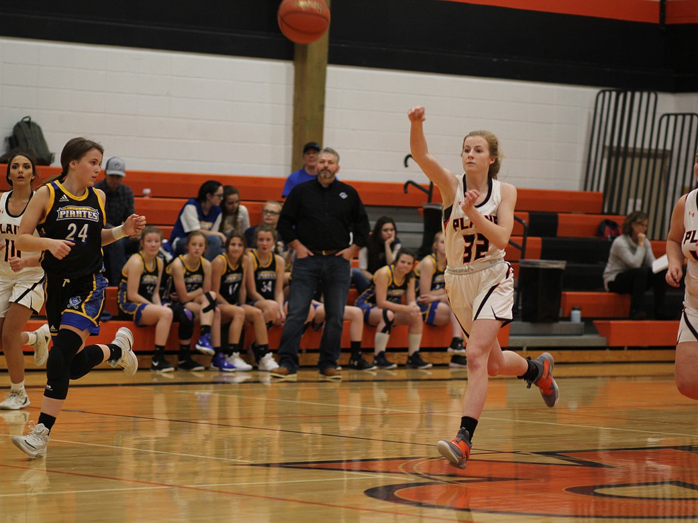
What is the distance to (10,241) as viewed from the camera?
42.4ft

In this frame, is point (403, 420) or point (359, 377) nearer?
point (403, 420)

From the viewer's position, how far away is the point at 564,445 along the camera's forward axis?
10595 millimetres

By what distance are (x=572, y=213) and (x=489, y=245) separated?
18.2 m

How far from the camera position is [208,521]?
6715 millimetres

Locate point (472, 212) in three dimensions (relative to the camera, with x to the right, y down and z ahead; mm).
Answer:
(542, -216, 9012)

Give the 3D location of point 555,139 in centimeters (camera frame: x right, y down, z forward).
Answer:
(291, -173, 2902)

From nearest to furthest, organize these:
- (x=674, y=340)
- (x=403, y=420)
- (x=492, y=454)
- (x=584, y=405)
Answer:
1. (x=492, y=454)
2. (x=403, y=420)
3. (x=584, y=405)
4. (x=674, y=340)

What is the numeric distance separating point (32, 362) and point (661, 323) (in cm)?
894

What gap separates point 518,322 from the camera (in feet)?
74.6

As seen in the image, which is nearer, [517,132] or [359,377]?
[359,377]

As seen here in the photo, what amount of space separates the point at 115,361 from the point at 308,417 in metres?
1.95

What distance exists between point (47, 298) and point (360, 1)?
16926 mm

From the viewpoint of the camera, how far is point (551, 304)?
22.7 metres

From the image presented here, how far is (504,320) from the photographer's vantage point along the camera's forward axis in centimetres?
941

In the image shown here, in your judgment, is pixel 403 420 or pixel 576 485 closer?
pixel 576 485

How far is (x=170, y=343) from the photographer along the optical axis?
19.0 metres

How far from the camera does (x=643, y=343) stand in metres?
23.6

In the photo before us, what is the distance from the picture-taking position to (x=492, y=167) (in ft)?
32.6

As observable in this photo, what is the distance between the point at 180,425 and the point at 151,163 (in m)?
12.9

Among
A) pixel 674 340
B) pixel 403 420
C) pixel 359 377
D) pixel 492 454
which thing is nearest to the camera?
pixel 492 454

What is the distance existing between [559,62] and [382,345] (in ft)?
33.8

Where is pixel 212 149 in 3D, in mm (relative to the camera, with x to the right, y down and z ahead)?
(-1649, -1357, 24832)
